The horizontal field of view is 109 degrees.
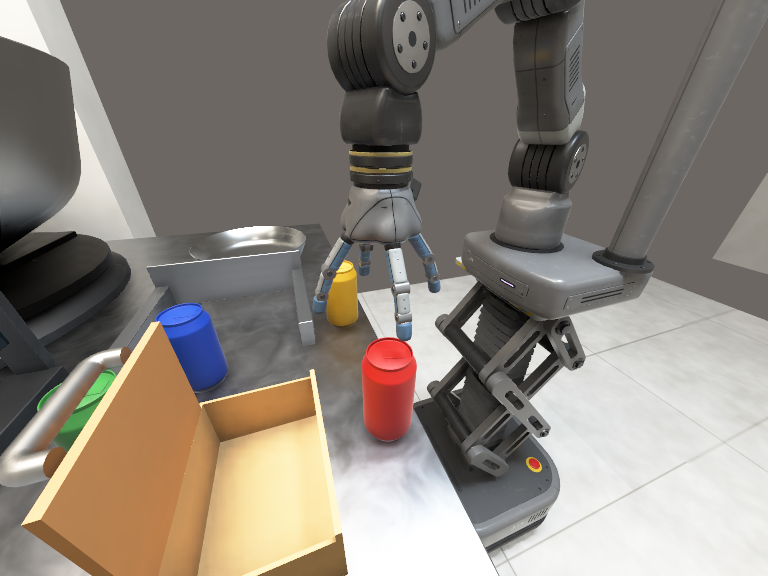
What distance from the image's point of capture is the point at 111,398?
16.3cm

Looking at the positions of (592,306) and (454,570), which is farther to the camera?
(592,306)

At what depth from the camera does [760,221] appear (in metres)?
2.777

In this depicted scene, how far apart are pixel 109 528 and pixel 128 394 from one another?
0.070 metres

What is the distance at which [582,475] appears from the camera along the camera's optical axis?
110.6 cm

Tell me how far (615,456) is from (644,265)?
1170 mm

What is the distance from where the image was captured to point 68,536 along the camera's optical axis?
0.123 metres

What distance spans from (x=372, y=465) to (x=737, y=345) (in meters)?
2.806

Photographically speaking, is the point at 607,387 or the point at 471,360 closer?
the point at 471,360

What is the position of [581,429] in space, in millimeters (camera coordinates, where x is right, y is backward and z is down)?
(923, -1280, 661)

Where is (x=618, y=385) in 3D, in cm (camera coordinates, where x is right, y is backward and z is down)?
(129.3, -151.0, 53.8)

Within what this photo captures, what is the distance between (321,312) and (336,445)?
160mm

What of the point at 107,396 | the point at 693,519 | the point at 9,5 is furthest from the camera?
the point at 693,519

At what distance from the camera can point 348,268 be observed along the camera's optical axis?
47.7 cm

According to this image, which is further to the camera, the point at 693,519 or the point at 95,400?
the point at 693,519

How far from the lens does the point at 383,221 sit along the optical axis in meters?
0.250

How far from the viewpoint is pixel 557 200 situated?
50.3 cm

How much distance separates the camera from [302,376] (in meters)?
0.415

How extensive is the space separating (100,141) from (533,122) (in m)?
1.412

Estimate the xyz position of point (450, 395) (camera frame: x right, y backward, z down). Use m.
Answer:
(0.236, -0.972, 0.382)

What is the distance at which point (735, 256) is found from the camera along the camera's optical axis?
9.741ft

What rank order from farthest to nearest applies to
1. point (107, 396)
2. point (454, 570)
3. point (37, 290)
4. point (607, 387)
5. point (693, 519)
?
1. point (607, 387)
2. point (693, 519)
3. point (37, 290)
4. point (454, 570)
5. point (107, 396)

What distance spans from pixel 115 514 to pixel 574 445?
61.50 inches
